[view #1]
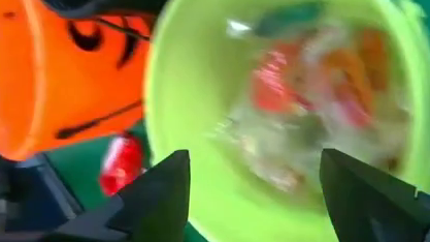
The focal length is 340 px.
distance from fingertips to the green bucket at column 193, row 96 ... 113 mm.
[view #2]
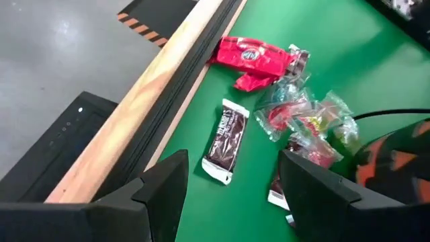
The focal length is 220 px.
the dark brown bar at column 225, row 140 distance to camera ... 199 mm.
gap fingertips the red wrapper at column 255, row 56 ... 150 mm.
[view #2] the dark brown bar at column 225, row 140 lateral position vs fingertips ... 2 mm to the left.
